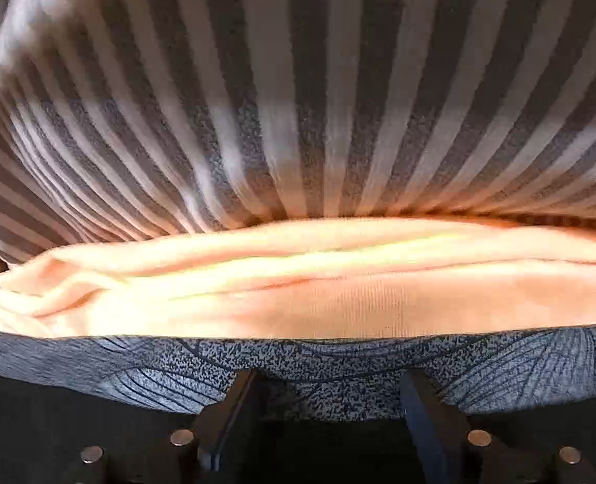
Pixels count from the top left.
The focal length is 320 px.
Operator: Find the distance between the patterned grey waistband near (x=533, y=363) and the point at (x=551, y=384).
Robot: I'd say 0.017 metres.
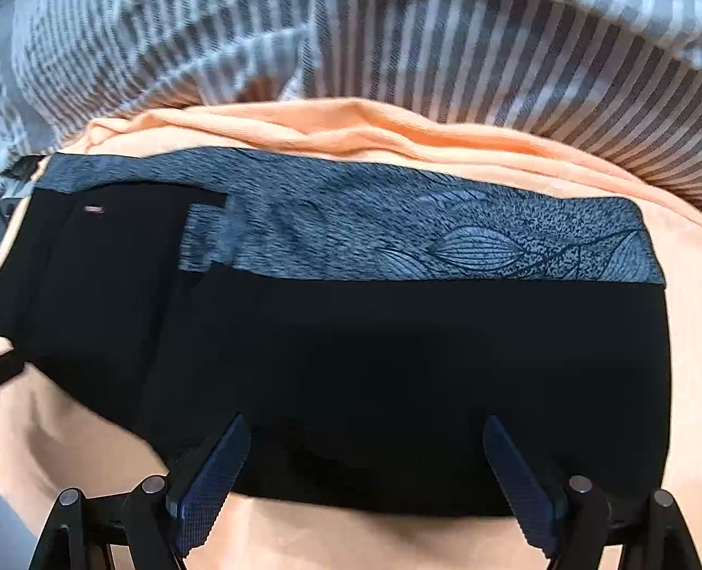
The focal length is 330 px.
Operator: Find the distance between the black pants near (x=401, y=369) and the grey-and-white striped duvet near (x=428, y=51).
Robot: I'd say 0.179 metres.
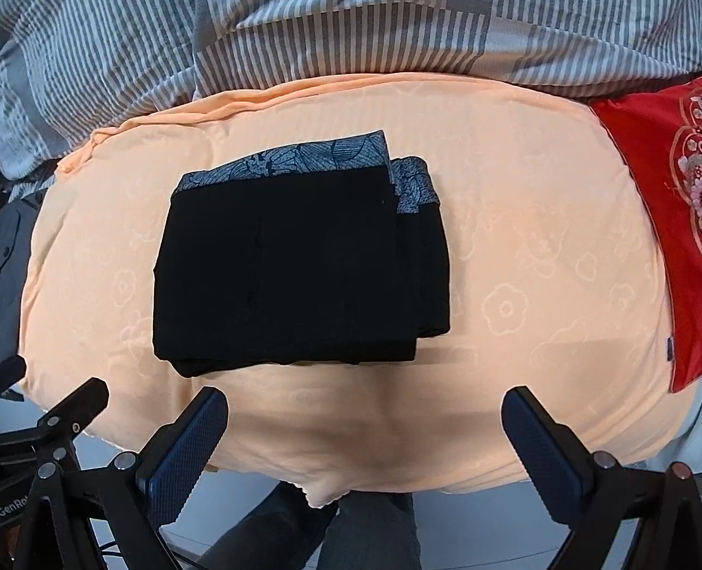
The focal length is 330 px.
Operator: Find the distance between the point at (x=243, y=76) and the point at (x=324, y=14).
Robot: I'd say 0.155 metres.
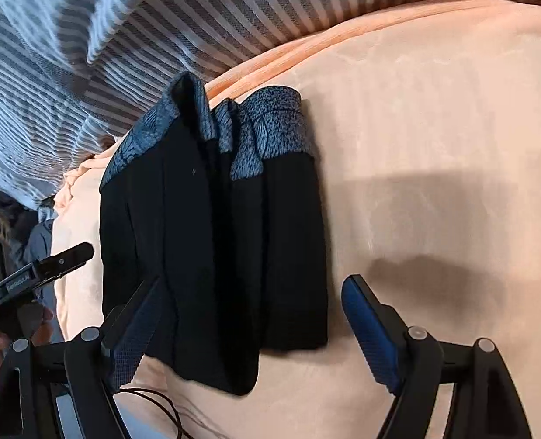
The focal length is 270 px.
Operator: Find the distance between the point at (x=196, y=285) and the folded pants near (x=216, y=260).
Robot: I'd say 0.019 metres.
